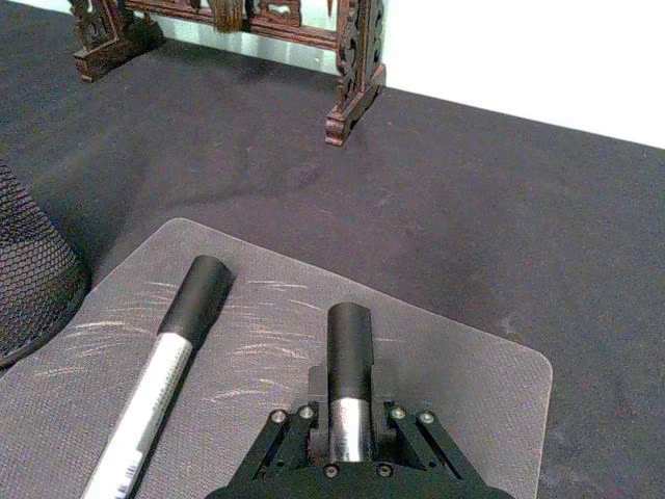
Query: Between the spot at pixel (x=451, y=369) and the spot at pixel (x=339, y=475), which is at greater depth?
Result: The spot at pixel (x=451, y=369).
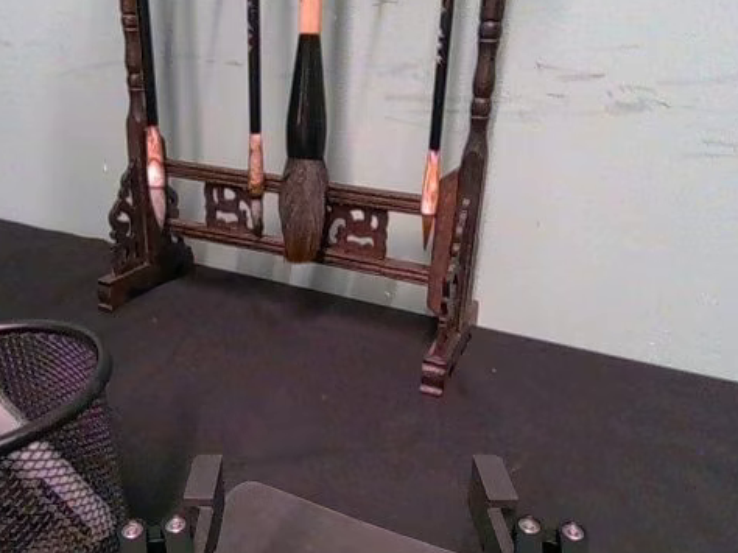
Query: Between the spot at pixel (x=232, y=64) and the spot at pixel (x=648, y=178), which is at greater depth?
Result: The spot at pixel (x=232, y=64).
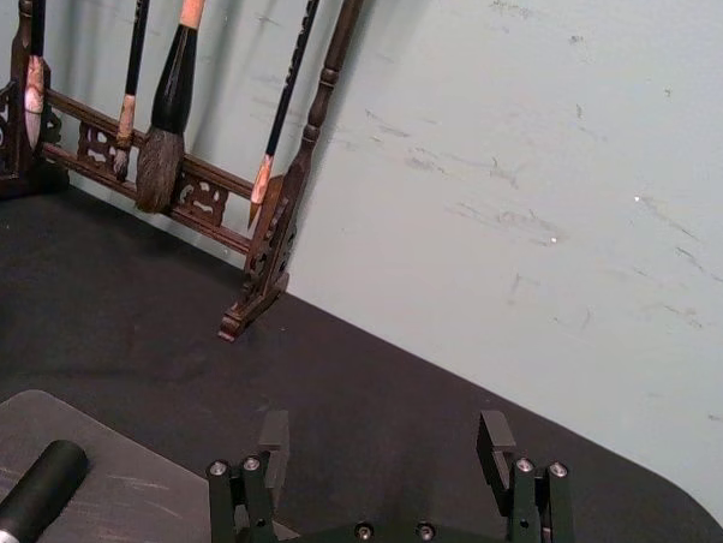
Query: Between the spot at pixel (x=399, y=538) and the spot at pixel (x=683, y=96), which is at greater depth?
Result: The spot at pixel (x=683, y=96).
